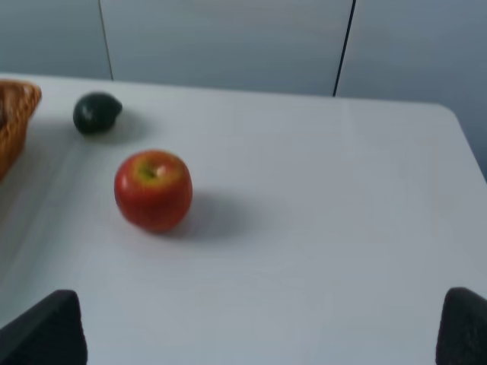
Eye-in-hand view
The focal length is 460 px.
viewer distance to the red apple at pixel x=153, y=189 ... 0.45 metres
the red apple at pixel x=153, y=189 span across ... 0.08 metres
object width the dark green round fruit at pixel x=95, y=113 ... 0.06 metres
camera depth of the dark green round fruit at pixel x=95, y=113 ... 0.59 metres
